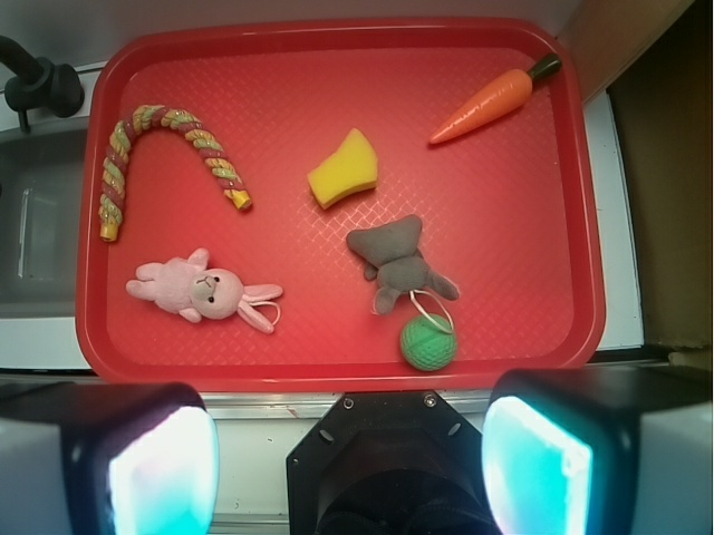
To grasp the carrot, the gripper must open about 29 millimetres.
The z-distance from the camera to the carrot is 300 millimetres.
